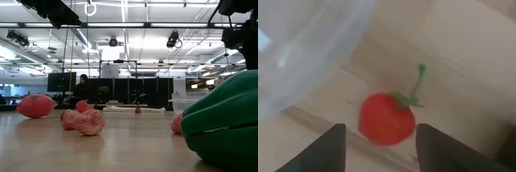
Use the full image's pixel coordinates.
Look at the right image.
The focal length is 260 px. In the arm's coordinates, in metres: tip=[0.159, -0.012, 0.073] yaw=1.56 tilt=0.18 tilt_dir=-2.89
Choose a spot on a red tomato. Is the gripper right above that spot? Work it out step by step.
Red tomato: at (387, 118)
Going straight down, the gripper lands at: (380, 89)
Gap right in the image ≈ 0.005 m
Gap up in the image ≈ -0.015 m
Image right, in the arm's axes = (cos(yaw), sin(yaw)) = (cos(1.56), sin(1.56)) = (0.011, 1.000)
Image up, in the arm's axes = (-sin(yaw), cos(yaw)) = (-1.000, 0.011)
Move = gap right · image right + gap up · image up = 0.005 · (0.011, 1.000) + (-0.015) · (-1.000, 0.011) = (0.015, 0.005) m
New position = tip + move = (0.159, -0.012) + (0.015, 0.005) = (0.174, -0.007) m
Length of the move = √(0.015² + 0.005²) = 0.016 m
Lined up (within 0.02 m)? 0.016 < 0.02, so yes
